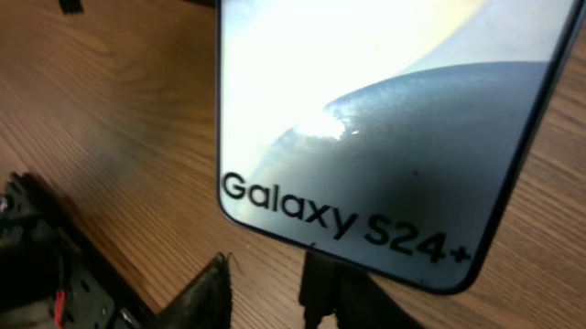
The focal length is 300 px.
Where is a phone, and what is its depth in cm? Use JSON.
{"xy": [383, 92], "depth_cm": 6.7}
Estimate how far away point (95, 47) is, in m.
0.36
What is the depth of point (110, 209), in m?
0.33
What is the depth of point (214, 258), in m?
0.27
